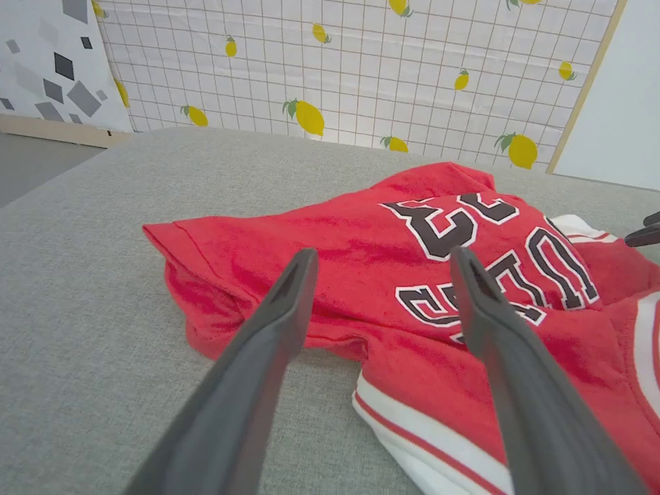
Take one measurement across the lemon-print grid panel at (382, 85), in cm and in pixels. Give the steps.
Actual size ≈ 122.8 cm
Endpoints: (124, 85), (589, 85)
Size in pixels = 589 − 124 = 465 px
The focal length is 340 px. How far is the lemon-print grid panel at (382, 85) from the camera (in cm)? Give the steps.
Depth = focal length × actual size / size in pixels = 340 × 122.8 / 465 = 89.8 cm
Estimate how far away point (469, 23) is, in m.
0.735
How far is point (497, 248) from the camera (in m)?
0.220
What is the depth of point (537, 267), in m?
0.214
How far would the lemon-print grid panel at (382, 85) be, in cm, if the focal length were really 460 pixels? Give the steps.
Depth = focal length × actual size / size in pixels = 460 × 122.8 / 465 = 121.5 cm
